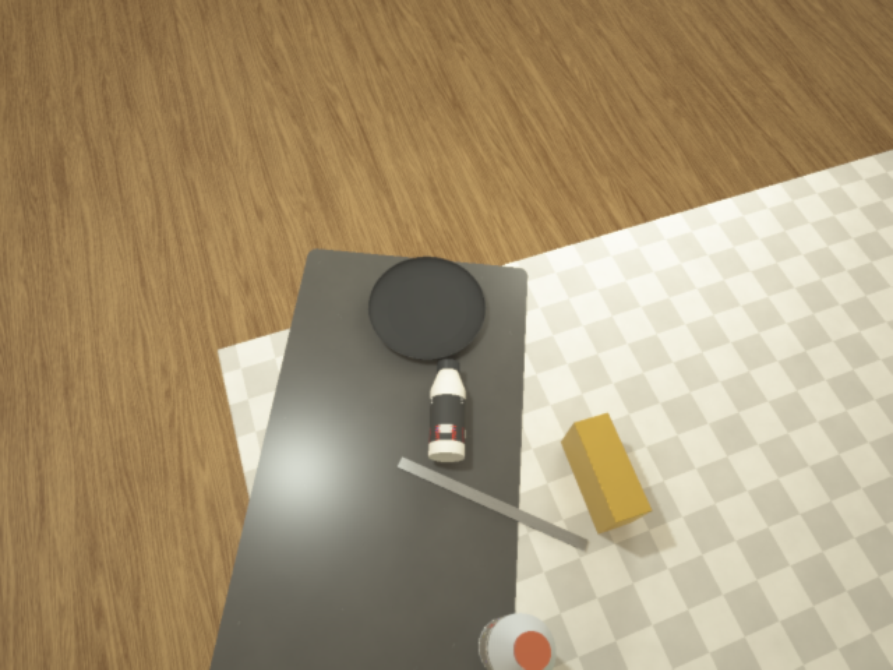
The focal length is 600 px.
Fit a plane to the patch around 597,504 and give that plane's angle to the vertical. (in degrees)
0
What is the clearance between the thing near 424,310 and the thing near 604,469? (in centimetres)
18
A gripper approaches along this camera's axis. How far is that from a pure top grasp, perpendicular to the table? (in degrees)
27
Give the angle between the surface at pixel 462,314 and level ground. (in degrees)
3
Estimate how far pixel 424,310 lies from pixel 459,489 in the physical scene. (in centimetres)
26
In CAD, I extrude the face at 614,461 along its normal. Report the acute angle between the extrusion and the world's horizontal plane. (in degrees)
90
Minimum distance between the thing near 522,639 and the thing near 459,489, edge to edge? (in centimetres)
10
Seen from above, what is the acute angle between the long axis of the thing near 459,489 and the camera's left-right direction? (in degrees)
24
